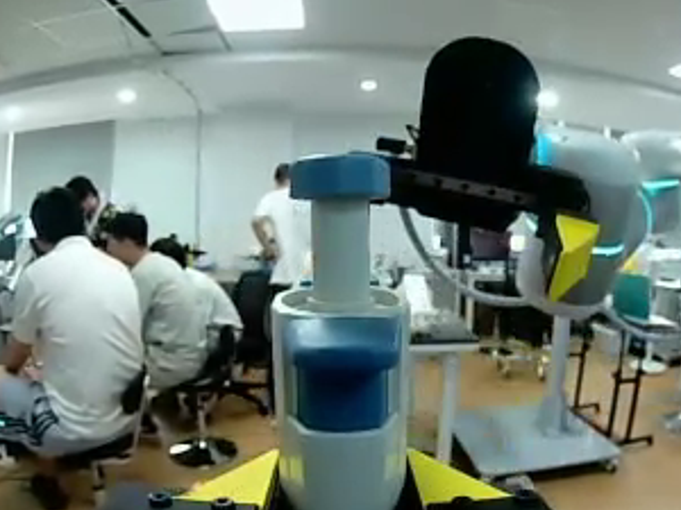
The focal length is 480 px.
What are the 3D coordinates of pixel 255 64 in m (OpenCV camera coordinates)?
(-0.698, -1.579, 3.725)

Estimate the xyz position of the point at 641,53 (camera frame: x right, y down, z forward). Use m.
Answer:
(2.426, -1.662, 3.106)

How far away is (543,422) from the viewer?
232.9 cm

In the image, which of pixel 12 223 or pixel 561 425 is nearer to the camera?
pixel 561 425

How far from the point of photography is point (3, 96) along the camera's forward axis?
3468 mm

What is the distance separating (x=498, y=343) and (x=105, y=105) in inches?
187.01

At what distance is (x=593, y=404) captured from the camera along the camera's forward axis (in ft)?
9.23

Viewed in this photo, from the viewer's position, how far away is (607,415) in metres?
2.69

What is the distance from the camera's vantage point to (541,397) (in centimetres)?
318.2

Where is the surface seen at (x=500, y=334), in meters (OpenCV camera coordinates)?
(1.590, 0.782, 4.563)

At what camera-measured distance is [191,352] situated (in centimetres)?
222.9

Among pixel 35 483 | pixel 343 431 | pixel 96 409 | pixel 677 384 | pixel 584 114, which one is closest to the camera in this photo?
pixel 343 431

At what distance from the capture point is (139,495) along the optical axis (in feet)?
2.13

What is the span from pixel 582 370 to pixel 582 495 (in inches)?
45.41

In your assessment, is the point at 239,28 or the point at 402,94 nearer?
the point at 239,28

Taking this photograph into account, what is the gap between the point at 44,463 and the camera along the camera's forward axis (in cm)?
170.1

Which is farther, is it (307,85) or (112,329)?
(307,85)

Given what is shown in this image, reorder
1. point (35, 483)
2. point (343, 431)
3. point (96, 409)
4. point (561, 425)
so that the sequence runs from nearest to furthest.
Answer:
point (343, 431) < point (96, 409) < point (35, 483) < point (561, 425)

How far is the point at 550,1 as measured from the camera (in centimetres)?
257.1

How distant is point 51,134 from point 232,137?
8.092ft

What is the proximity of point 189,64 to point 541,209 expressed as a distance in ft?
12.89

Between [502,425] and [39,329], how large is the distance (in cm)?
230.0

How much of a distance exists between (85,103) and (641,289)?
5.02 metres
